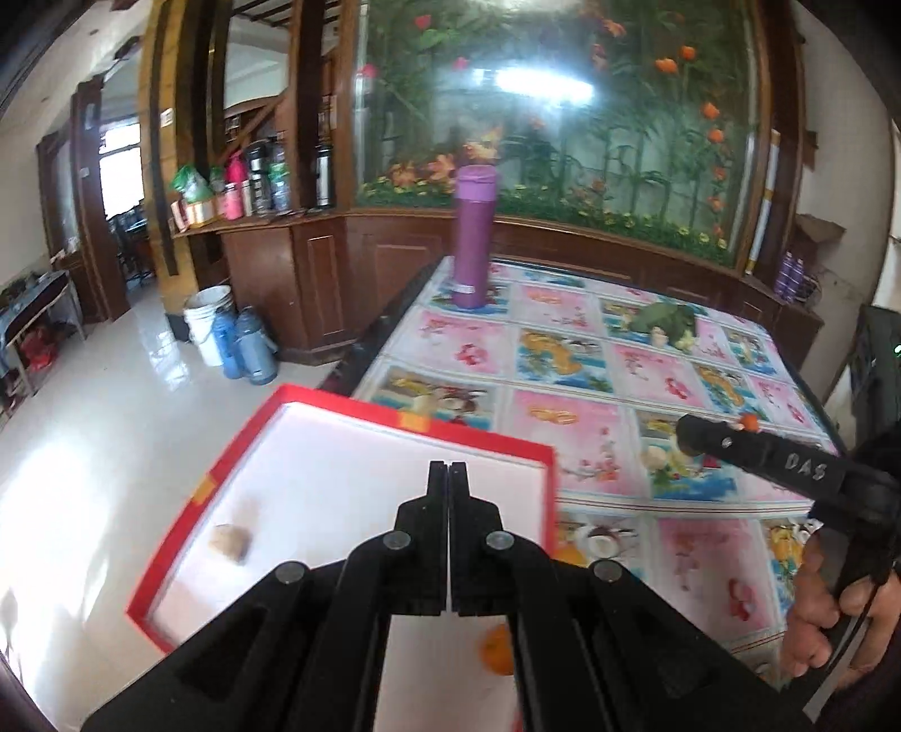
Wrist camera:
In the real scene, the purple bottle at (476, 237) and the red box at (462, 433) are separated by 315 mm, point to point.
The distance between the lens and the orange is 150 mm.
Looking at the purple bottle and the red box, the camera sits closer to the red box.
